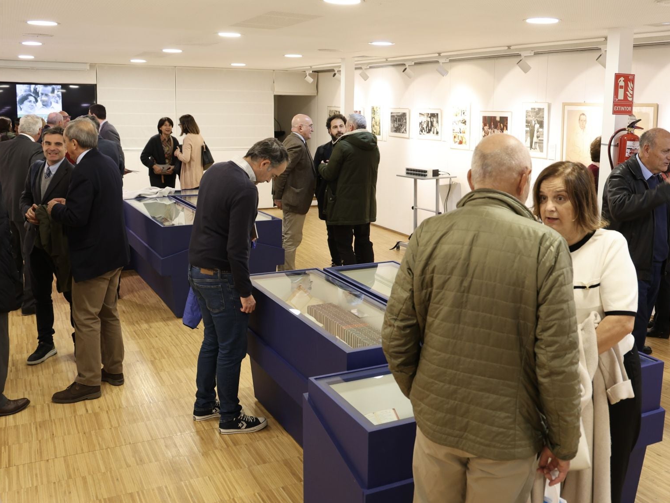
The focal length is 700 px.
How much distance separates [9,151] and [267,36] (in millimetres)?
2963

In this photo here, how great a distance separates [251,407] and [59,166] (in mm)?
2030

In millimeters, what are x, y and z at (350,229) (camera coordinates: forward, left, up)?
(7232, -163, 228)

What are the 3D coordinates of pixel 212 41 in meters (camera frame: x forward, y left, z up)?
(8.23, 1.44, 2.46)

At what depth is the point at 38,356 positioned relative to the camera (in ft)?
17.6

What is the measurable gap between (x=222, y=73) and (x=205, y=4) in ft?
28.7

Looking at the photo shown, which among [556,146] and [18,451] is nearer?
[18,451]

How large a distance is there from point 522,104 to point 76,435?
6.76 metres

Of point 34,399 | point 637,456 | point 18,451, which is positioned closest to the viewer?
point 637,456

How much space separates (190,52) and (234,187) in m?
6.73

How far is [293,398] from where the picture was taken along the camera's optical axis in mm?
3903

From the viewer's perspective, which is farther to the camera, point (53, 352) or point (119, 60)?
point (119, 60)

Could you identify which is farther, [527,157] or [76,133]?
[76,133]

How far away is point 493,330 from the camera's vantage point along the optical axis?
1.98 m

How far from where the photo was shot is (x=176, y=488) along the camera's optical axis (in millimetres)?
3621

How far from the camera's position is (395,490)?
8.43ft

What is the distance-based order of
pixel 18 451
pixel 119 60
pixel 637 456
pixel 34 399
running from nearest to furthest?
pixel 637 456, pixel 18 451, pixel 34 399, pixel 119 60

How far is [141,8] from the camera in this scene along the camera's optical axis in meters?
5.46

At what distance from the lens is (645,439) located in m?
3.33

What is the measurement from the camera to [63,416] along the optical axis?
447 centimetres

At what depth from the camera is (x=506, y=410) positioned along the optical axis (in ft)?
6.56

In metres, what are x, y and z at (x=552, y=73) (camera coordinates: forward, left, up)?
(8.33, -2.56, 2.10)

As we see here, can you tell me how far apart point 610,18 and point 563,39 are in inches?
70.6
